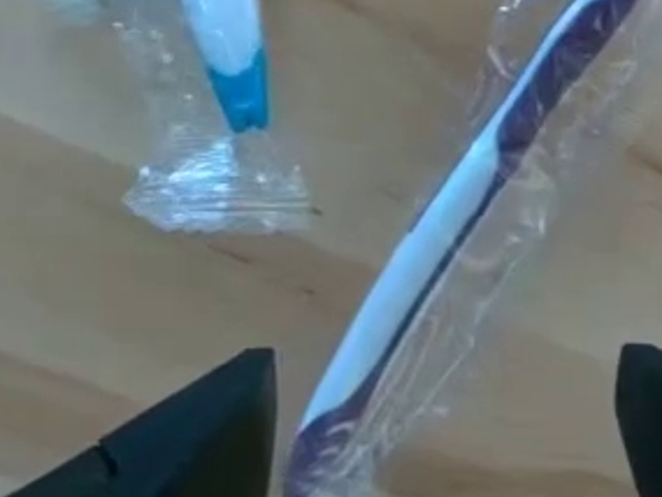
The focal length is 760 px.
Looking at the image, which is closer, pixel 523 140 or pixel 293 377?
pixel 523 140

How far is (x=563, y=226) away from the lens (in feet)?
0.470

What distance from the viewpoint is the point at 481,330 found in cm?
14.9

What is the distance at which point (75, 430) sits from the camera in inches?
6.24

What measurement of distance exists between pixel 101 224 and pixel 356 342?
0.176 feet

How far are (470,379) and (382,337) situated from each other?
0.079 feet

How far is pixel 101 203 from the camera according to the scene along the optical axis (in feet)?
0.484

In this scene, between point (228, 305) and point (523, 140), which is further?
point (228, 305)

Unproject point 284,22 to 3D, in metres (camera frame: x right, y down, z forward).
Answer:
(-0.008, -0.041, 0.138)

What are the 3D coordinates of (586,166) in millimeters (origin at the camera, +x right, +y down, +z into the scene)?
(49, -16, 141)

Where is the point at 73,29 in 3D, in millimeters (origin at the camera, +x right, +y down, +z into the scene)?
(-46, -39, 140)

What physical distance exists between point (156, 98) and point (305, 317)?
49 millimetres

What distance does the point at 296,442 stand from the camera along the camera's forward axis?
5.96 inches

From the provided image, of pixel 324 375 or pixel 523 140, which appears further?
pixel 324 375

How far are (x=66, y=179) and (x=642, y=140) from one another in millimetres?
109

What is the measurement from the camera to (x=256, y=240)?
0.147 m

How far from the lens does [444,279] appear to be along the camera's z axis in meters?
0.146

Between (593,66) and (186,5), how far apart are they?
0.238 feet

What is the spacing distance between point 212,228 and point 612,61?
0.081m

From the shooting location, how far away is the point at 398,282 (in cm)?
13.5

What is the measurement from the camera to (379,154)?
0.142 metres
